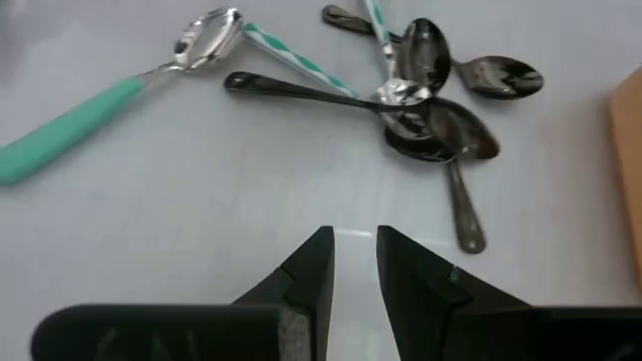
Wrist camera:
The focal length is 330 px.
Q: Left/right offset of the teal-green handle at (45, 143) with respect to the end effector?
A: left 183mm
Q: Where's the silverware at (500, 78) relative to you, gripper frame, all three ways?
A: right 116mm, then up 44mm, then forward 147mm
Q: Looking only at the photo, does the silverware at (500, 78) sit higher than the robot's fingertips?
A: yes
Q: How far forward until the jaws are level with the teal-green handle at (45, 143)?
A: 98mm
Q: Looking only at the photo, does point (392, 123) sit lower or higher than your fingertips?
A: higher
